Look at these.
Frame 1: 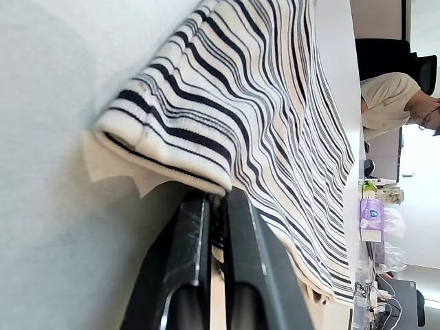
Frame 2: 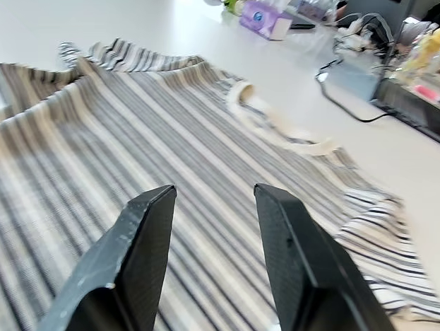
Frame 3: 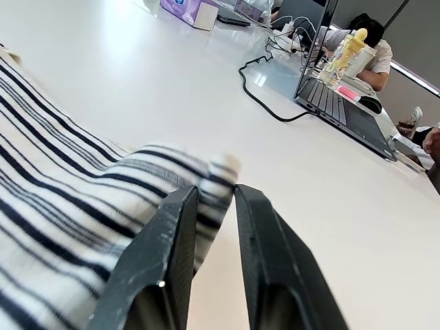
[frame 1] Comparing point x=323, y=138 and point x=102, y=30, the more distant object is point x=323, y=138.
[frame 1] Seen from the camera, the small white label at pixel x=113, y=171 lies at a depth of 7 centimetres.
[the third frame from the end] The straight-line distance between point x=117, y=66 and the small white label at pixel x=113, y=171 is 4 centimetres.
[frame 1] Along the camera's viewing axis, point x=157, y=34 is 8 centimetres out.
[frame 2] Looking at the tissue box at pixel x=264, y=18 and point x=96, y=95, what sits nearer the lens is point x=96, y=95.
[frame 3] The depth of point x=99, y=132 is 16 centimetres.
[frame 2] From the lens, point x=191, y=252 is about 15 centimetres away.
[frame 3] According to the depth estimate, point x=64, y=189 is 11 centimetres from the camera.
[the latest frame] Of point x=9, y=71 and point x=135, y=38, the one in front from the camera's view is point x=9, y=71.
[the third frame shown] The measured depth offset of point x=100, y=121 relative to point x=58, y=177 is 6 centimetres.
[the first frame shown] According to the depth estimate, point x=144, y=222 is 8 centimetres from the camera.
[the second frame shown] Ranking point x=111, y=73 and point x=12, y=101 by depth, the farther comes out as point x=111, y=73.
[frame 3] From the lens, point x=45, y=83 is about 18 centimetres away.
